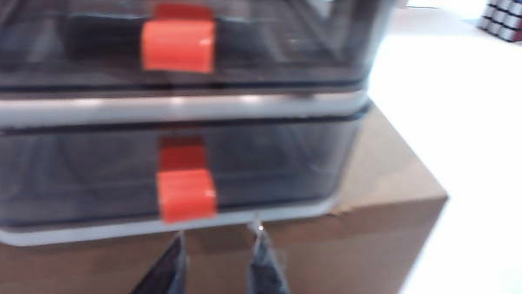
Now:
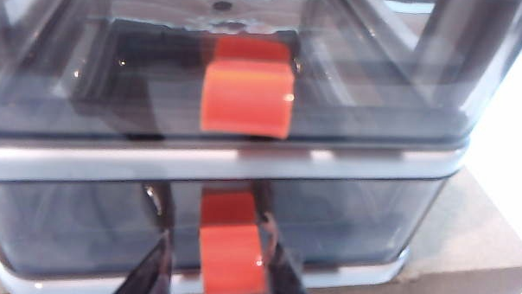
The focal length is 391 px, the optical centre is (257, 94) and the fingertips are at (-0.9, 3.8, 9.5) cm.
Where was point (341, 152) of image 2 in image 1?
[264, 95]
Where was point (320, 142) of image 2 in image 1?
[246, 88]
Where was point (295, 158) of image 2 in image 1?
[226, 101]
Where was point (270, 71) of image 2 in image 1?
[194, 23]
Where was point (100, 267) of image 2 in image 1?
[79, 215]
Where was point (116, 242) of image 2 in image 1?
[89, 192]
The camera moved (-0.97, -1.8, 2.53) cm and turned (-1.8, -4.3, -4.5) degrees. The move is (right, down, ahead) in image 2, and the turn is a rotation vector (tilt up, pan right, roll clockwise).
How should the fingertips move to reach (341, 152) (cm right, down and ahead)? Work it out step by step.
Same point in image 1: (264, 95)
Lens distortion: small
Corrected for the turn = (264, 95) rotated by (1.8, 4.3, 4.5) degrees = (294, 84)
Disparity in y = 84 - 152 = -68 px
Pixels from centre = 84 - 94 = -10 px
Depth = (focal length × move down - pixels from centre × move ahead) / disparity = (391 × (-1.8) - (-10) × 2.53) / (-68) = (-703.8 - (-25.3)) / (-68) = -678.5 / (-68) = 10.0 cm
Right of the camera = (x - centre x) × depth / focal length = (341 - 257) × 10.0 / 391 = 2.1 cm
Down from the camera = (y - centre y) × depth / focal length = (152 - 94) × 10.0 / 391 = 1.5 cm
Offset = (right, down, depth) - fingertips = (2.1, 1.5, 10.0) - (-0.9, 3.8, 9.5) = (3.0, -2.3, 0.5) cm
Between the fingers? no
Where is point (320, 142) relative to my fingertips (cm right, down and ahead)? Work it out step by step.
Same point in image 1: (246, 88)
Lens distortion: small
Corrected for the turn = (246, 88) rotated by (1.8, 4.3, 4.5) degrees = (276, 76)
Disparity in y = 76 - 142 = -66 px
Pixels from centre = 76 - 94 = -18 px
Depth = (focal length × move down - pixels from centre × move ahead) / disparity = (391 × (-1.8) - (-18) × 2.53) / (-66) = (-703.8 - (-45.54)) / (-66) = -658.26 / (-66) = 10.0 cm
Right of the camera = (x - centre x) × depth / focal length = (320 - 257) × 10.0 / 391 = 1.6 cm
Down from the camera = (y - centre y) × depth / focal length = (142 - 94) × 10.0 / 391 = 1.2 cm
Offset = (right, down, depth) - fingertips = (1.6, 1.2, 10.0) - (-0.9, 3.8, 9.5) = (2.5, -2.6, 0.5) cm
Between the fingers? no
